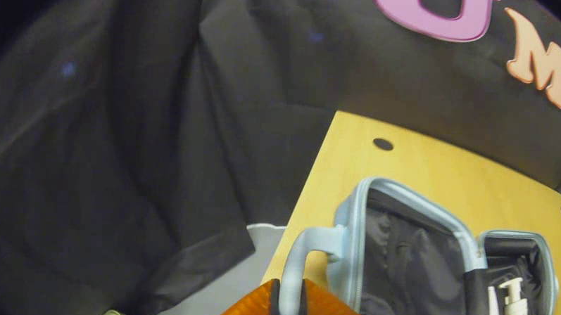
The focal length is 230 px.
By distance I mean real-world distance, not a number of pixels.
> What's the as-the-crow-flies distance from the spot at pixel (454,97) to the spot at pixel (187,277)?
110.5 cm
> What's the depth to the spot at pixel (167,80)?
46.1 cm
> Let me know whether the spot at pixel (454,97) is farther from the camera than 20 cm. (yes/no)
yes
